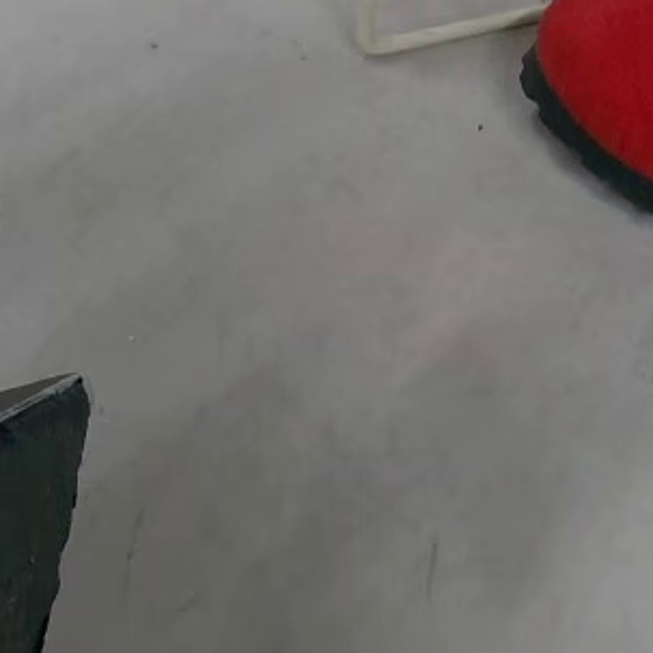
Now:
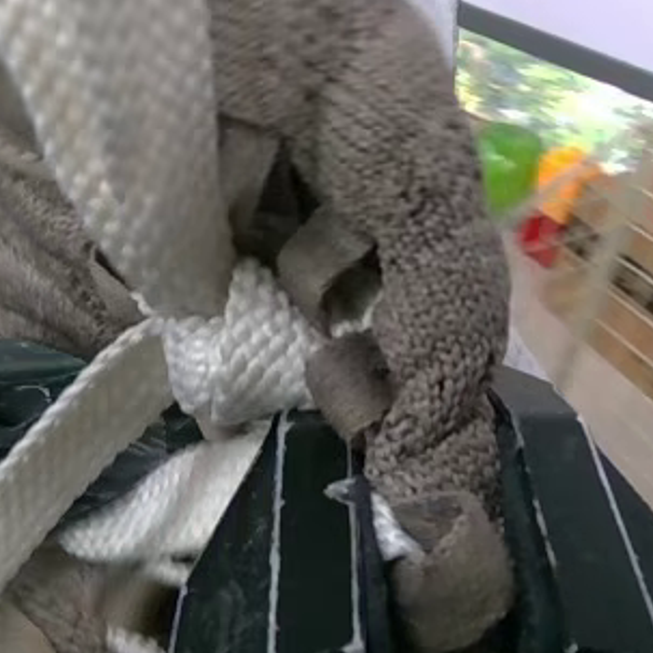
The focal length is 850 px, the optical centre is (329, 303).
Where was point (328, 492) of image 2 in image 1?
moved
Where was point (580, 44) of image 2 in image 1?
out of view
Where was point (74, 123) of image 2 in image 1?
moved
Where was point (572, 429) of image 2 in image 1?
on the gripper
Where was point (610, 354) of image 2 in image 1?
out of view
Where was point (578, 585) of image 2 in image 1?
on the gripper
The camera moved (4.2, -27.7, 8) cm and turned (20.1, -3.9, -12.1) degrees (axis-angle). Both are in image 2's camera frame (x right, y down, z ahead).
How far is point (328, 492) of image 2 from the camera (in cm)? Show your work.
Same point in image 1: it moved, so can't triangulate
Depth by eye ~ 6.7 cm
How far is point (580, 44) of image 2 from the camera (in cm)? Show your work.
Same point in image 1: out of view, so can't triangulate
Depth by eye ~ 76.3 cm
